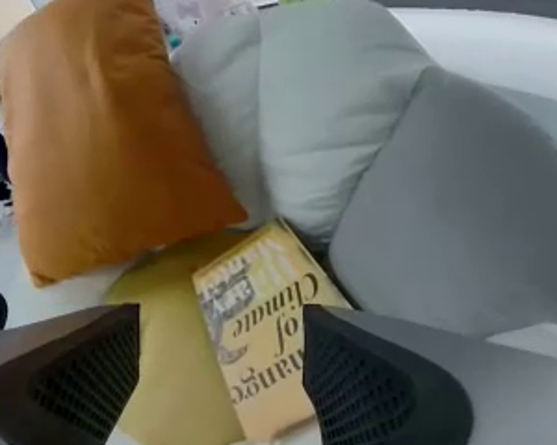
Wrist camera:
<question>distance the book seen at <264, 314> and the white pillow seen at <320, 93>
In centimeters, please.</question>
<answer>27.0 cm</answer>
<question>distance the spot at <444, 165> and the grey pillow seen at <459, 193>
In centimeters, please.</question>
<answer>3.0 cm</answer>
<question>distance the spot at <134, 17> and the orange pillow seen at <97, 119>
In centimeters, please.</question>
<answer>19.3 cm</answer>
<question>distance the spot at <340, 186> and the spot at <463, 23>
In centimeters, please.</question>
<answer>42.1 cm</answer>
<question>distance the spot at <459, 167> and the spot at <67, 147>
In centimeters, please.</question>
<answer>46.2 cm</answer>
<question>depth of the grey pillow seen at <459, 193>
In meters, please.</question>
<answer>0.241 m</answer>
